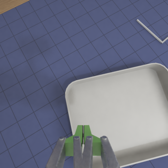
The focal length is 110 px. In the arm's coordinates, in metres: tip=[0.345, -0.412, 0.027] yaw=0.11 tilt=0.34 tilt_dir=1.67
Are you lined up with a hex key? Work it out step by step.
Hex key: at (151, 33)
Going straight down, the gripper lands at: (84, 122)
Gap right in the picture ≈ 0.164 m
Gap up in the picture ≈ 0.198 m
Picture right, in the arm's axes = (cos(yaw), sin(yaw)) = (cos(0.11), sin(0.11)) = (0.994, 0.110)
Picture up, in the arm's axes = (-sin(yaw), cos(yaw)) = (-0.110, 0.994)
Move = gap right * picture right + gap up * picture up = 0.164 * (0.994, 0.110) + 0.198 * (-0.110, 0.994) = (0.141, 0.215) m
New position = tip + move = (0.345, -0.412) + (0.141, 0.215) = (0.486, -0.197) m
Distance to move = sqrt(0.141^2 + 0.215^2) = 0.257 m
Lined up (within 0.02 m)? 0.257 >= 0.02, so no
